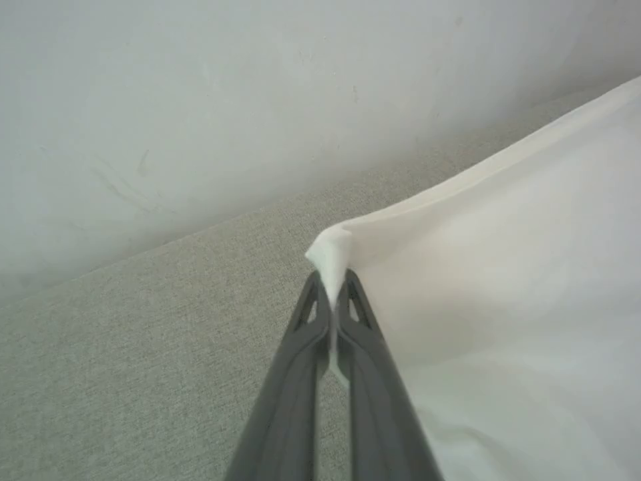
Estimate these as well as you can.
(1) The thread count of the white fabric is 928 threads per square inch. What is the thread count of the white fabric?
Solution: The thread count of the white fabric is 928 threads per square inch.
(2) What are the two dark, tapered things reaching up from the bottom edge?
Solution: They are the two fingers of a gripper.
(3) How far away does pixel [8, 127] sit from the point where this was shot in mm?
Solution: 266 mm
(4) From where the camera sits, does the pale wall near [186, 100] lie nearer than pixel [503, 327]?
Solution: no
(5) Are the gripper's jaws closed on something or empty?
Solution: The jaws are closed on something.
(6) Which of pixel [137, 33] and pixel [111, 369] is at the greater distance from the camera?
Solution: pixel [137, 33]
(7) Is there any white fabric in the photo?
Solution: Yes, there is white fabric on the right side.
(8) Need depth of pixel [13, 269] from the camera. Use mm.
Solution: 376 mm
